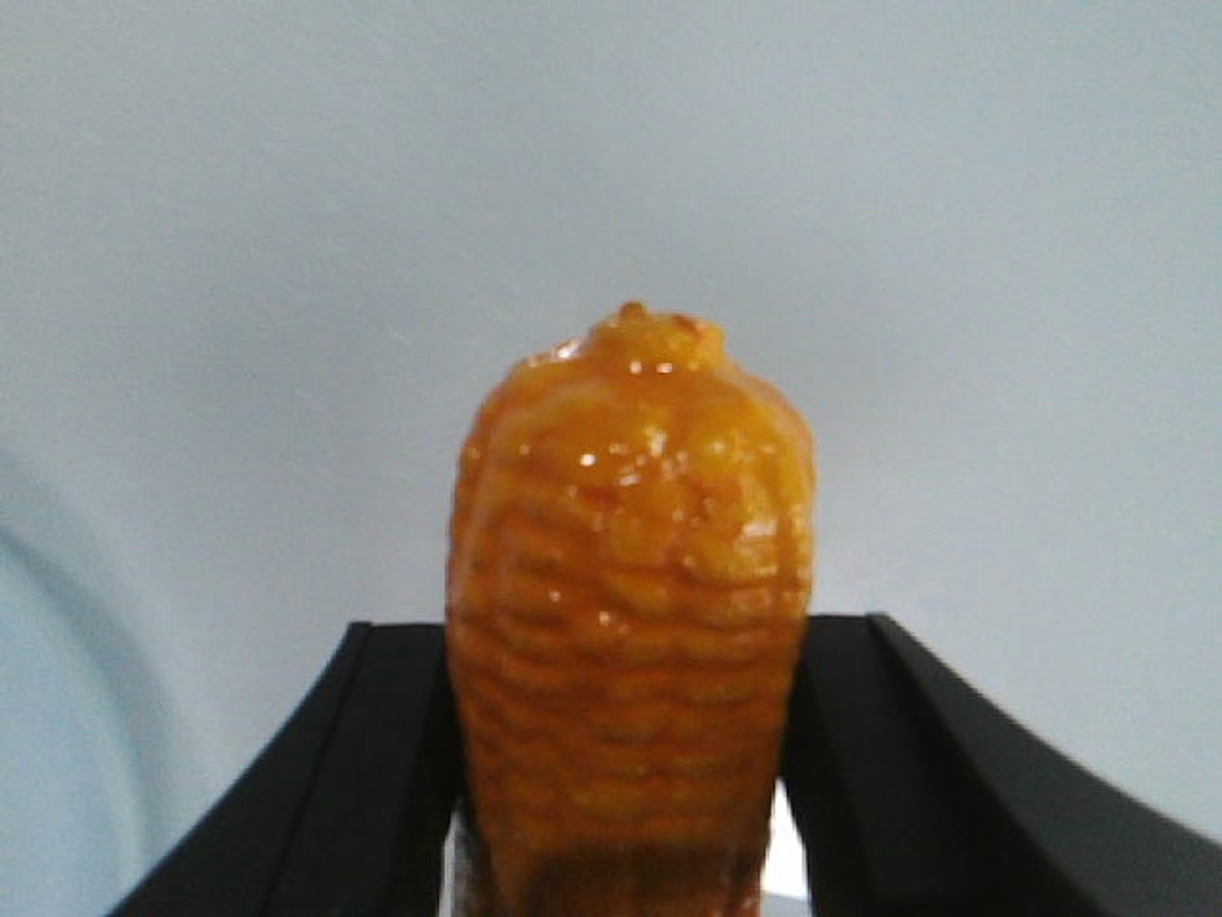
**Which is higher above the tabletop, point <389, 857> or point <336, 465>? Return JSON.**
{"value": "point <389, 857>"}

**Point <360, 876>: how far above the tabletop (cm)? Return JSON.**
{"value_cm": 12.4}

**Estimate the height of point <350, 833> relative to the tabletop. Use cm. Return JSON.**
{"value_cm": 11.9}

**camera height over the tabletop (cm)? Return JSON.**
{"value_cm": 19.5}

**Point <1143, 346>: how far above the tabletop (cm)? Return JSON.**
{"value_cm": 0.0}

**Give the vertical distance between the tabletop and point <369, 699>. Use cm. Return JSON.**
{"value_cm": 10.2}

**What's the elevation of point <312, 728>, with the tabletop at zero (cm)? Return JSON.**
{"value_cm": 10.7}

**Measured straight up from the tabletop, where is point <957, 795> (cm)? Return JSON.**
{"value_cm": 11.3}

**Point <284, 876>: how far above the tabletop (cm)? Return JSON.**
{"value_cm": 12.4}

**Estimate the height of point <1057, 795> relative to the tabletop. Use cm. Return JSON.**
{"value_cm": 11.9}

